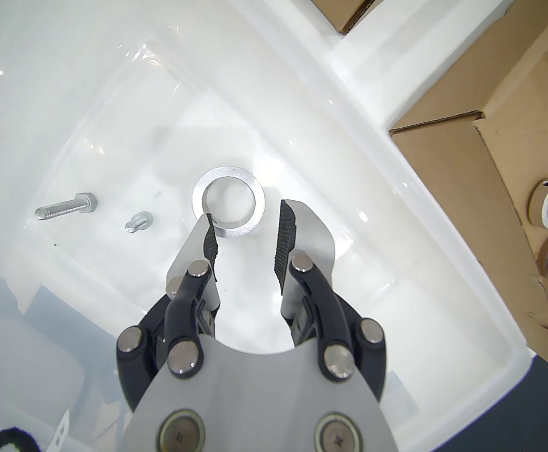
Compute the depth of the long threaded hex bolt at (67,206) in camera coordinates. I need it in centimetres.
12.8 cm
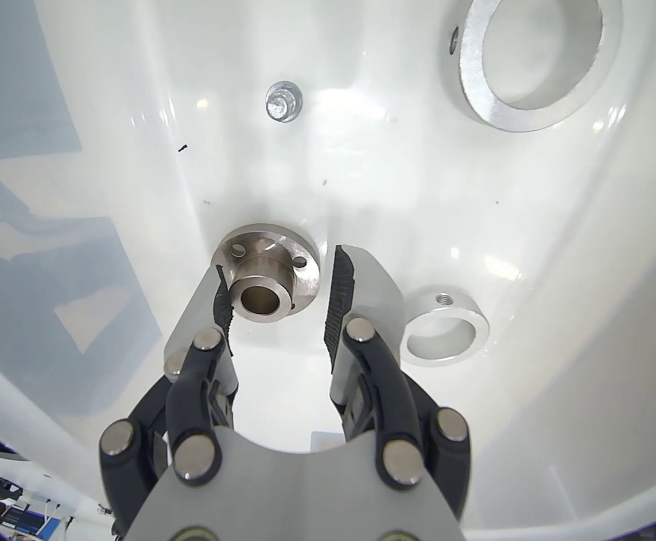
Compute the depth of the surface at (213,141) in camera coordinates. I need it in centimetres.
10.5 cm
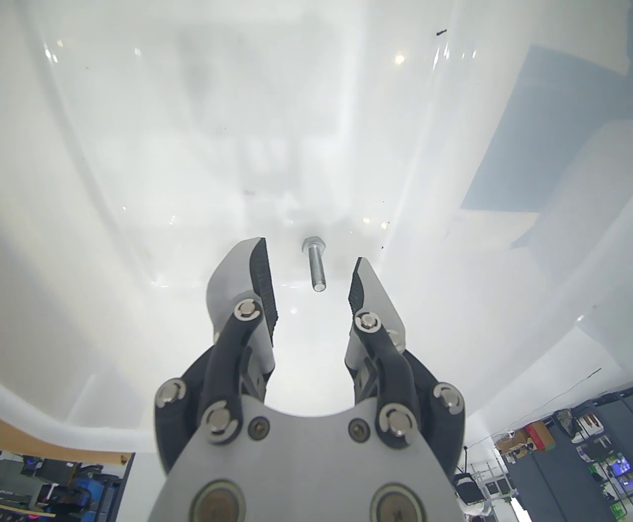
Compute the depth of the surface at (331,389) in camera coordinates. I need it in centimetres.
30.8 cm
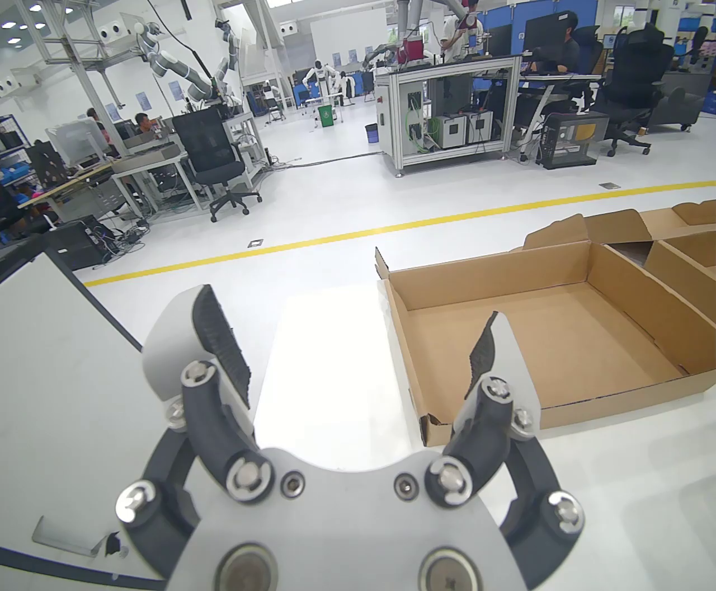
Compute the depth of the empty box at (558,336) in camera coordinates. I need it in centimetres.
33.8 cm
